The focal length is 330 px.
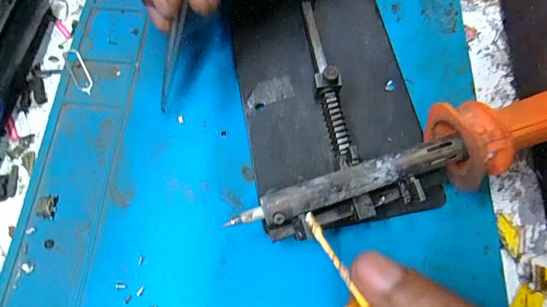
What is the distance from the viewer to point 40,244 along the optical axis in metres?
0.14

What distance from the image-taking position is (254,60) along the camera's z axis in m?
0.16

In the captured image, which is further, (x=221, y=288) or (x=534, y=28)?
(x=534, y=28)

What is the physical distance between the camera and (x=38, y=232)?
0.14 meters

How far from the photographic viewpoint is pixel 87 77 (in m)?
0.16

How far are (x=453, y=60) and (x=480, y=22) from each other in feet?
0.10

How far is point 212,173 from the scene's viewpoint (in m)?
0.15

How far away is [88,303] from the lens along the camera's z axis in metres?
0.13

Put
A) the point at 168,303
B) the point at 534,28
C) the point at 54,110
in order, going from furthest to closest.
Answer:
the point at 534,28
the point at 54,110
the point at 168,303

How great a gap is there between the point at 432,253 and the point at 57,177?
0.533 feet

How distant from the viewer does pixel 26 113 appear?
0.16 metres

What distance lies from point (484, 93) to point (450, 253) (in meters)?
0.08

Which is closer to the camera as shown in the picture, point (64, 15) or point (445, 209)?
point (445, 209)

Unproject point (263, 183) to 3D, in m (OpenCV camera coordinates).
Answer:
(-0.004, 0.013, 0.145)

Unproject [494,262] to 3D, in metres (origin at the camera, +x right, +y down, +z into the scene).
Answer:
(0.090, 0.044, 0.138)

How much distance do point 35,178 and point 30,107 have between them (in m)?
0.04

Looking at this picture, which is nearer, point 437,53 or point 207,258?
point 207,258

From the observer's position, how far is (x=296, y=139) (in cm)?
15.3

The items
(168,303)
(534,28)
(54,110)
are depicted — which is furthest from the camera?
(534,28)

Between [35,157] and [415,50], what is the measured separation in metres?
0.19

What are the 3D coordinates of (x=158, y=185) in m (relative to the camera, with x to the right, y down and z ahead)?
(-0.050, 0.014, 0.147)

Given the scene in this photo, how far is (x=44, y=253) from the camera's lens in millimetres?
137

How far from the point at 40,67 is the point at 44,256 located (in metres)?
0.09
